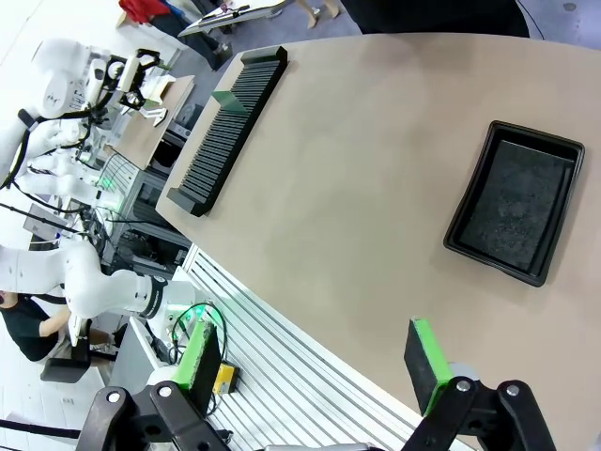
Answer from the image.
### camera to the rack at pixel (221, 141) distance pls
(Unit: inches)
The rack at pixel (221, 141) sits about 33.2 inches away.

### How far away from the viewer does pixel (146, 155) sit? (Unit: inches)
About 69.7 inches.

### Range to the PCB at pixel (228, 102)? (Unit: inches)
Maybe 32.6 inches.

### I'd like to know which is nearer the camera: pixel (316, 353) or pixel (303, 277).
Pixel (303, 277) is in front.

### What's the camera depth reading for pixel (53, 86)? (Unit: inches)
Roughly 20.4 inches from the viewpoint.

